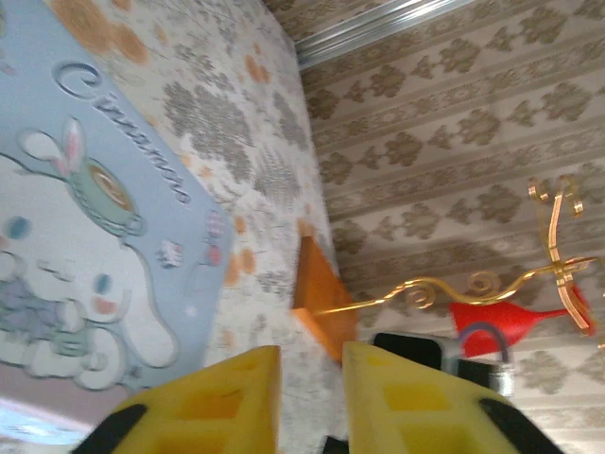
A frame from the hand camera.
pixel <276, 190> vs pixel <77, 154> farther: pixel <276, 190>
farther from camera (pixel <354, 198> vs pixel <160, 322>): pixel <354, 198>
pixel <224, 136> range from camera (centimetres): 40.1
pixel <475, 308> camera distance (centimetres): 52.9
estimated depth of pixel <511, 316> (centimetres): 51.0
